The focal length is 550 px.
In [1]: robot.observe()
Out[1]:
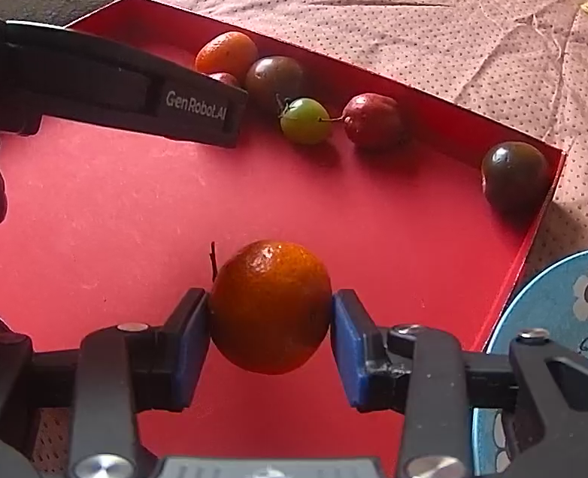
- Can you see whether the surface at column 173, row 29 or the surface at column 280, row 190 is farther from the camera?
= surface at column 173, row 29
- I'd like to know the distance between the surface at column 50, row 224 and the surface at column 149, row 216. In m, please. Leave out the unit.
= 0.054
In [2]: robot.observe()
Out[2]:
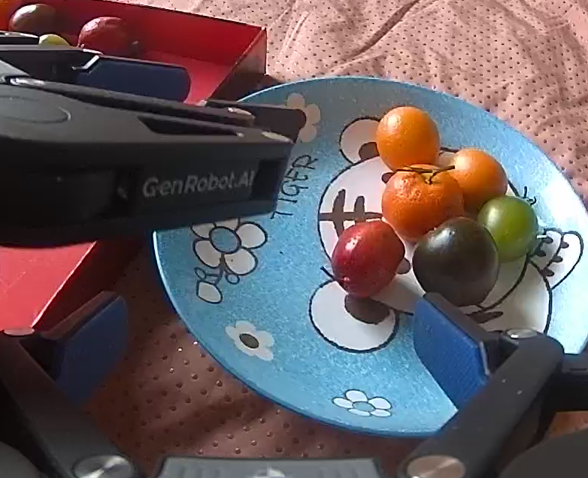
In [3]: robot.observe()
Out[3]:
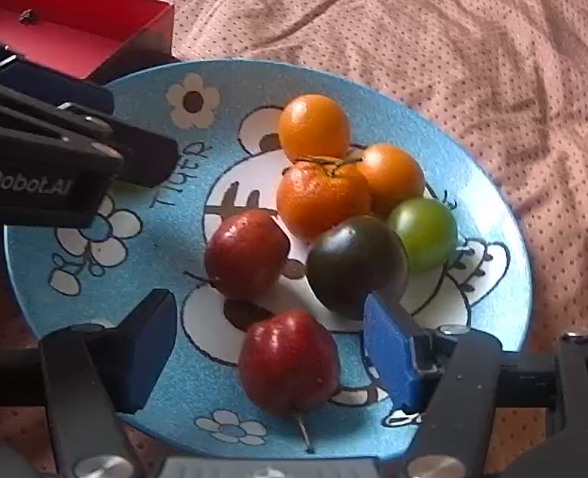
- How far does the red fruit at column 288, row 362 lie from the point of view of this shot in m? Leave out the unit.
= 0.168
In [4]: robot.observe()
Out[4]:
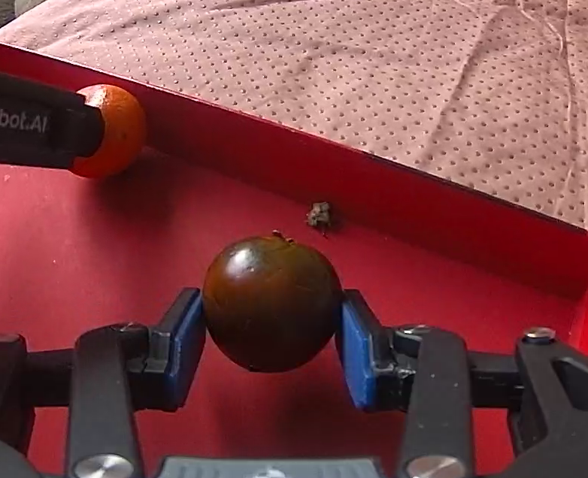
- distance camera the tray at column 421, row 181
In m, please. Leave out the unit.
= 0.186
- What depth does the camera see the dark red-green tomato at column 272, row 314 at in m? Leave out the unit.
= 0.125
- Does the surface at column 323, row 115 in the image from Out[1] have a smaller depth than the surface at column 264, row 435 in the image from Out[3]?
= No.
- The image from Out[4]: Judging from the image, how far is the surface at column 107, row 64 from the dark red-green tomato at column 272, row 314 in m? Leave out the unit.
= 0.214
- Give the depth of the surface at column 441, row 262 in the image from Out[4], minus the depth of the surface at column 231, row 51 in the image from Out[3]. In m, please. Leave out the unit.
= -0.105
